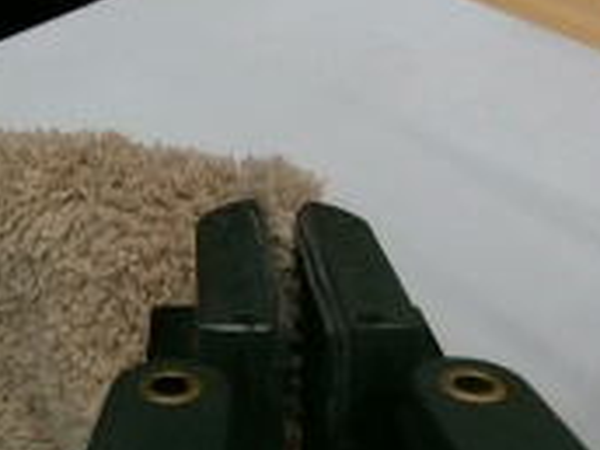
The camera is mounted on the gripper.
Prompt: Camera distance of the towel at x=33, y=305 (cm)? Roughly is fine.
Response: 14 cm

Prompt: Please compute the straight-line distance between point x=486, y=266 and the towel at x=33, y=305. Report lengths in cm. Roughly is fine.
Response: 19 cm

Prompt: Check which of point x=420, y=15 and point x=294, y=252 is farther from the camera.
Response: Point x=420, y=15

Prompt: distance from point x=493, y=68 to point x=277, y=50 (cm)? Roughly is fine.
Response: 11 cm

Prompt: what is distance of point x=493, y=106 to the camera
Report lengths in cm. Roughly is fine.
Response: 37 cm

